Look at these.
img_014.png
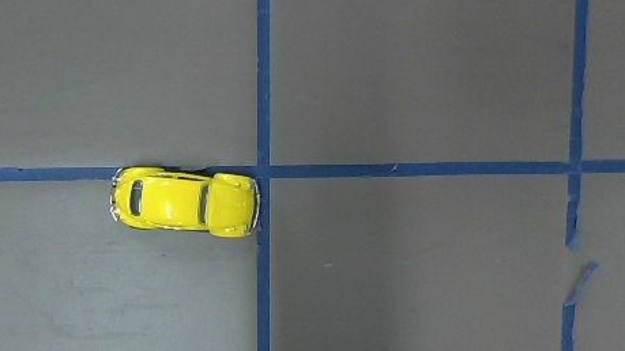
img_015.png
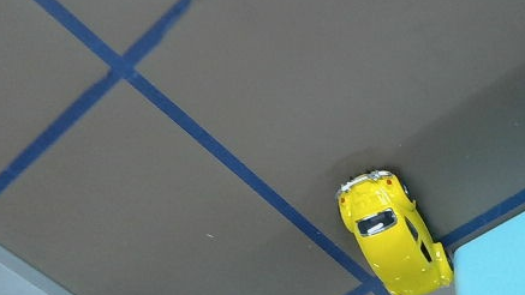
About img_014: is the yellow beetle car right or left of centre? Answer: left
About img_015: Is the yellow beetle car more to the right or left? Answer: right
